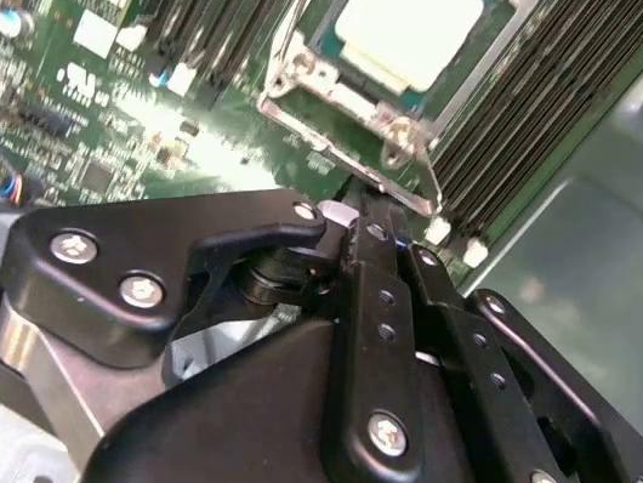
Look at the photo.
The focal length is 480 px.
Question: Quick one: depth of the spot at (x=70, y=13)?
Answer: 179 mm.

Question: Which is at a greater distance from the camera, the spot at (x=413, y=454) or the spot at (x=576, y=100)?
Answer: The spot at (x=576, y=100).

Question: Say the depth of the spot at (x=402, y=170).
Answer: 205 mm.

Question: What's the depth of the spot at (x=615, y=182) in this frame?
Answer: 174 mm.

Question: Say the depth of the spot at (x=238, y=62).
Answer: 185 mm.

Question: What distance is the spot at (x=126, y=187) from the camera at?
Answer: 209 mm.

